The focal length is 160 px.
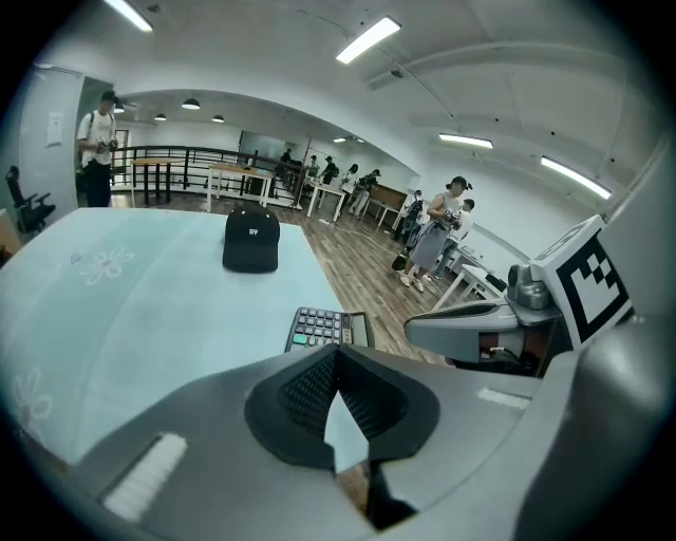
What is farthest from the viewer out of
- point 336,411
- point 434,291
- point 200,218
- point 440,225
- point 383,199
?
point 383,199

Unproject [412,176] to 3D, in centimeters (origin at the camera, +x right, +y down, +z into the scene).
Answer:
(252.3, -296.0, 452.0)

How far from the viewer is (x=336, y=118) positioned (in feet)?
8.804

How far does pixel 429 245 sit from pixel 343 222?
249.0 centimetres

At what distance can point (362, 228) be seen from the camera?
4185 mm

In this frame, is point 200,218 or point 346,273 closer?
point 200,218

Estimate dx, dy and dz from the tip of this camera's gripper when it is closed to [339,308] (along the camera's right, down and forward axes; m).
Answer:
(0.002, 0.044, 0.263)

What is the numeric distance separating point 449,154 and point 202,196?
6.253m

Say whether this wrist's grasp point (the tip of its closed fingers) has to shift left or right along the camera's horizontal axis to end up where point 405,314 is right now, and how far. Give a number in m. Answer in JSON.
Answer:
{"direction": "right", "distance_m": 0.786}

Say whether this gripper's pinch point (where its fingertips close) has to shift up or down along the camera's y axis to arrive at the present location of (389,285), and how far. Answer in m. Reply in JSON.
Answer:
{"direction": "down", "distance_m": 0.205}

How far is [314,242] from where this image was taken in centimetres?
241.3

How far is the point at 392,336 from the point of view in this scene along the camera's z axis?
4.446ft

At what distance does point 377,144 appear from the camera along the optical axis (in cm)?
332.0

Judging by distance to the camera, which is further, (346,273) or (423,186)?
(423,186)

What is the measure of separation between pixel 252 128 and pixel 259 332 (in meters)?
6.915

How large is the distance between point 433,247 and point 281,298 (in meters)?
2.145

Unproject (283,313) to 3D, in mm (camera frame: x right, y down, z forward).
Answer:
(-103, 92, 303)

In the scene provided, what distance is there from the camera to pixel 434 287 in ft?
8.576

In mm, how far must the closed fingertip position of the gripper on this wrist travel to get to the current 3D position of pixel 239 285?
301

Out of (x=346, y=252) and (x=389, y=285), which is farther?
(x=346, y=252)

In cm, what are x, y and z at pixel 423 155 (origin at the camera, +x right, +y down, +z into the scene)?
(262.6, -334.4, 385.3)

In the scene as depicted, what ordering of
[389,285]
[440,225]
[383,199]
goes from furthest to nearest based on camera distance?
[383,199], [389,285], [440,225]

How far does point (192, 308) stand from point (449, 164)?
560.2cm

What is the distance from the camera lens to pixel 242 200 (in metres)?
2.910

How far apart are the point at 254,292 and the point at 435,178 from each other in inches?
214.93

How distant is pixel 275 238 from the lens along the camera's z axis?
1.428 feet

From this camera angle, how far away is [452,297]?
2.530m
